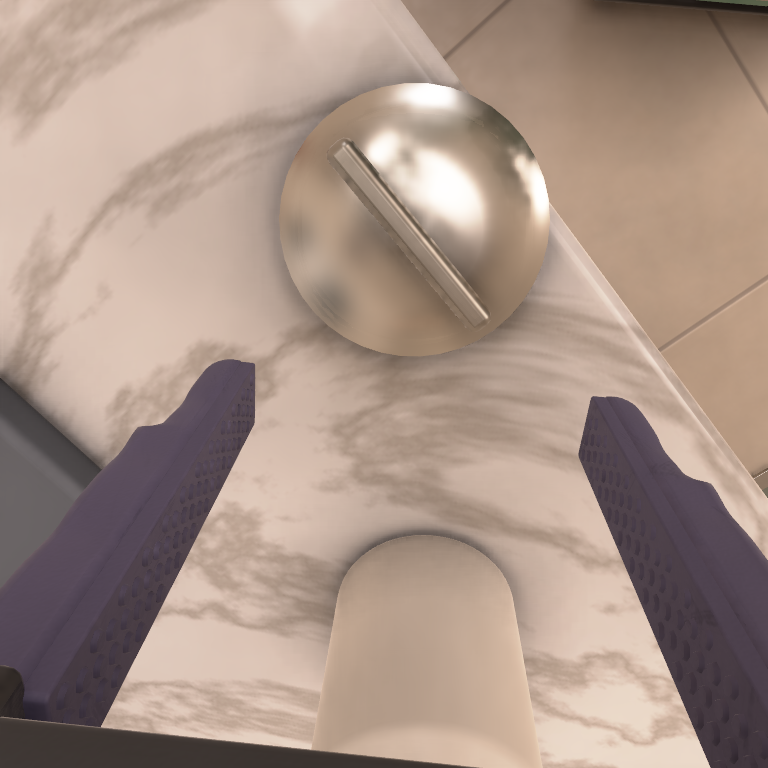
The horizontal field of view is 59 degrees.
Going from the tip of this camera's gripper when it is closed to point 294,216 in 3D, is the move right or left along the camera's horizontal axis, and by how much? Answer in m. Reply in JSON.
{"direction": "left", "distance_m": 0.037}

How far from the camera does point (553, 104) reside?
103.7cm

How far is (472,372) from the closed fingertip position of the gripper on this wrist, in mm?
91

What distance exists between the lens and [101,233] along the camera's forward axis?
0.795 feet

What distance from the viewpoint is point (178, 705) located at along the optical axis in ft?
1.087

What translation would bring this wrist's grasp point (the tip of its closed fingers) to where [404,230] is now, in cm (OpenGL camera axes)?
(-0.3, 5.2, -3.5)

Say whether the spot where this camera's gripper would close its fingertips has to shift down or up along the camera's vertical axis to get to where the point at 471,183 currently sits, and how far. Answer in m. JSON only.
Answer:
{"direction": "up", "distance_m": 0.068}

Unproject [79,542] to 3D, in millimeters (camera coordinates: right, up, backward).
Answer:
(-43, -23, -97)

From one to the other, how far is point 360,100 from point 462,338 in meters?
0.083

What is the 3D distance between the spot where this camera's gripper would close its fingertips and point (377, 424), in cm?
9.9

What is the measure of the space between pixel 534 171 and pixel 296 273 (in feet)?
0.273

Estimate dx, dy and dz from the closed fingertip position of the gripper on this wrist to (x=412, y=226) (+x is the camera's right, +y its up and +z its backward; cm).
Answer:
(0.0, 5.3, -3.5)

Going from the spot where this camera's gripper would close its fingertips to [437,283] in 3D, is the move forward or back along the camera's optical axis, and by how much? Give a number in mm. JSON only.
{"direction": "forward", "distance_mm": 41}

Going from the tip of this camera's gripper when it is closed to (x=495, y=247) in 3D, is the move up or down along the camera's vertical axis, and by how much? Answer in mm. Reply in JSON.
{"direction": "up", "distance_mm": 50}

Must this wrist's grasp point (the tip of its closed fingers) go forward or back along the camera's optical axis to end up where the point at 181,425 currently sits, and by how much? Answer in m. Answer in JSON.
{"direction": "back", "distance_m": 0.038}

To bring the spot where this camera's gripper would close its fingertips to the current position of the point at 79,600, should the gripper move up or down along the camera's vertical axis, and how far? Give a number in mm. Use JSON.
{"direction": "down", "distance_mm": 21}

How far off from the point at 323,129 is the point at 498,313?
0.081m

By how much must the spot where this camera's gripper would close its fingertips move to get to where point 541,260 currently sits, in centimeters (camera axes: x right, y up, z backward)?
(4.3, 4.7, -5.5)

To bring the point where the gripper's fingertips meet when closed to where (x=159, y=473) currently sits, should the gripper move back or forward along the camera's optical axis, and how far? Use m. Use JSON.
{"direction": "back", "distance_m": 0.053}

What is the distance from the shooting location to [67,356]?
262 mm
